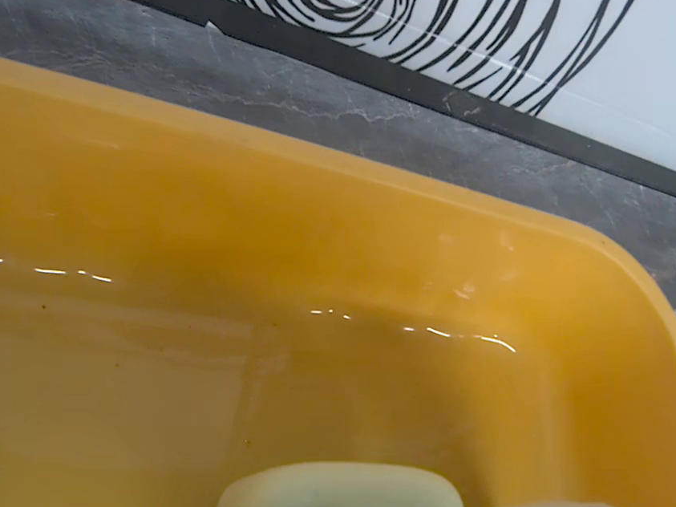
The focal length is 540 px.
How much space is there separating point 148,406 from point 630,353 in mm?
176

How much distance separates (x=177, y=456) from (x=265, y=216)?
0.262 feet

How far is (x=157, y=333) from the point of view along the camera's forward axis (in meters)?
0.197

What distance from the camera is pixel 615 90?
1.069 ft

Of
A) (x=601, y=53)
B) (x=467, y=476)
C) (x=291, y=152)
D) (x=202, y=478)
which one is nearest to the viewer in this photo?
(x=291, y=152)

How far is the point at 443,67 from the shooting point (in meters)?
0.325

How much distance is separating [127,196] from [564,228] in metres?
0.143

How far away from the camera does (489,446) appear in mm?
214

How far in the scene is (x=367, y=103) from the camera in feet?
0.906

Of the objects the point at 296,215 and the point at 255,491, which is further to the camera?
the point at 296,215

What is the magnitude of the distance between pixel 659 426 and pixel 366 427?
11.0cm

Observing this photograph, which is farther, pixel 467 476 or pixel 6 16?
pixel 6 16

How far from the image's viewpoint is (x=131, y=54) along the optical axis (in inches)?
9.66

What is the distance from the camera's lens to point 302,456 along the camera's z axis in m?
0.194

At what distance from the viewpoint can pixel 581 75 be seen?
32.0 centimetres

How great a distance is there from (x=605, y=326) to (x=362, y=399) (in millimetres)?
100

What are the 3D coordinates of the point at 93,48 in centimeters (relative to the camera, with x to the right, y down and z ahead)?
(-9.6, -7.6, 24.1)

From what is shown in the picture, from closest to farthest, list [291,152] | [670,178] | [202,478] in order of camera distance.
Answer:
[291,152] → [202,478] → [670,178]

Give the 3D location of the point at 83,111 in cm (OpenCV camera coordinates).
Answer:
(-6.2, -3.3, 15.0)

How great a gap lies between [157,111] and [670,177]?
0.361m

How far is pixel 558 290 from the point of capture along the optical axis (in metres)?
0.201

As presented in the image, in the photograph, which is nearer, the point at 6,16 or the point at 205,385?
the point at 205,385

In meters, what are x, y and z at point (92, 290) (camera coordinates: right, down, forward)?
(-0.081, 0.013, 0.197)
